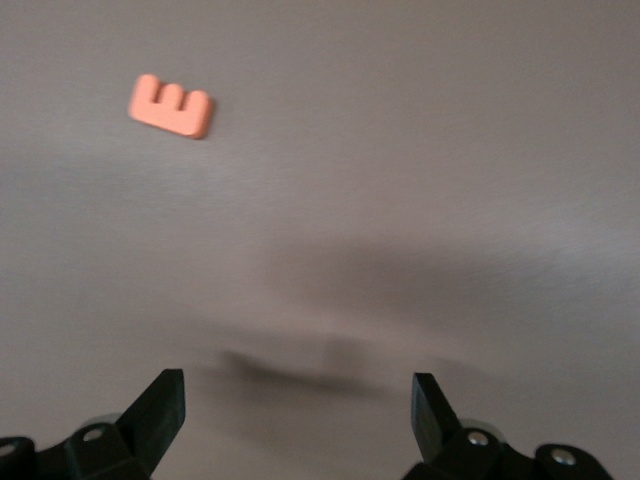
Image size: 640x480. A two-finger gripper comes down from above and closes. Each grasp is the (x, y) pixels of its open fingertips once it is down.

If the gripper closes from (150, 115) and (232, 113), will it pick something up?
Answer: No

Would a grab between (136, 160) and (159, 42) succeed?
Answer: Yes

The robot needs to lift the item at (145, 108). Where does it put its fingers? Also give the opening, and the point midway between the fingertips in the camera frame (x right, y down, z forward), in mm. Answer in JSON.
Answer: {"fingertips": [[159, 154], [187, 63]], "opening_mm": 43, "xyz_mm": [-68, -61, 174]}

